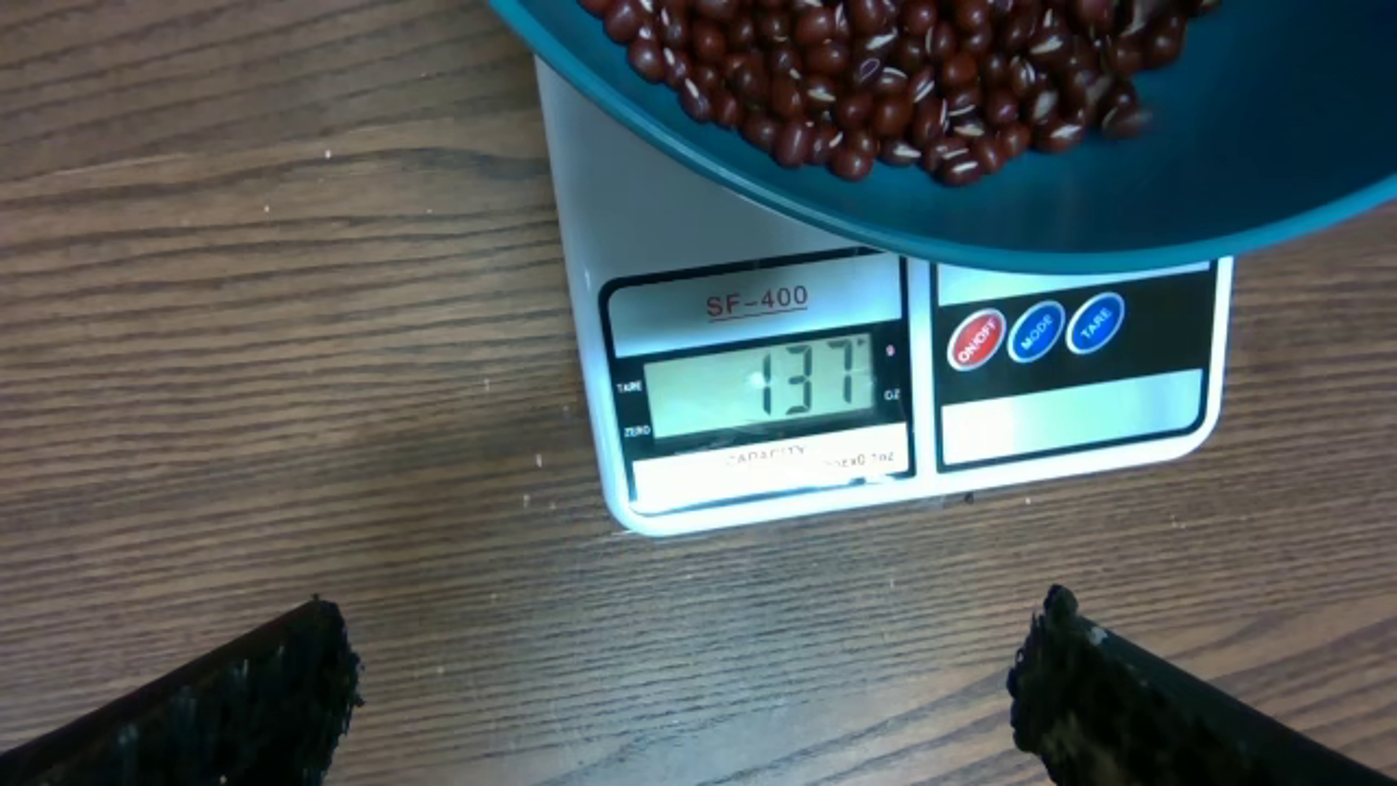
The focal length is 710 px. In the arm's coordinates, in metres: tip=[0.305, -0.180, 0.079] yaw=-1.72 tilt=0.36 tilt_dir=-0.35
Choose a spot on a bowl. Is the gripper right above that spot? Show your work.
Bowl: pixel (1262, 160)
Where the gripper would land: (672, 506)
Error right in the image ≈ 0.079 m
Error up in the image ≈ 0.066 m
Image right, in the arm's axes = (cos(yaw), sin(yaw)) = (cos(-1.72), sin(-1.72)) = (-0.149, -0.989)
Image up, in the arm's axes = (-sin(yaw), cos(yaw)) = (0.989, -0.149)
Move = error right · image right + error up · image up = 0.079 · (-0.149, -0.989) + 0.066 · (0.989, -0.149) = (0.054, -0.088) m
Goal = tip + move = (0.305, -0.180) + (0.054, -0.088) = (0.359, -0.268) m
Distance to move = √(0.054² + (-0.088)²) = 0.103 m
Lined up (within 0.02 m)? 0.103 ≥ 0.02, so no
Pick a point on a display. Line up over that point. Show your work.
Display: pixel (797, 380)
Where the gripper would land: (672, 506)
Error right in the image ≈ 0.029 m
Error up in the image ≈ 0.031 m
Image right, in the arm's axes = (cos(yaw), sin(yaw)) = (cos(-1.72), sin(-1.72)) = (-0.149, -0.989)
Image up, in the arm's axes = (-sin(yaw), cos(yaw)) = (0.989, -0.149)
Move = error right · image right + error up · image up = 0.029 · (-0.149, -0.989) + 0.031 · (0.989, -0.149) = (0.026, -0.033) m
Goal = tip + move = (0.305, -0.180) + (0.026, -0.033) = (0.331, -0.213) m
Distance to move = √(0.026² + (-0.033)²) = 0.042 m
Lined up to begin with (within 0.02 m)? 0.042 ≥ 0.02, so no
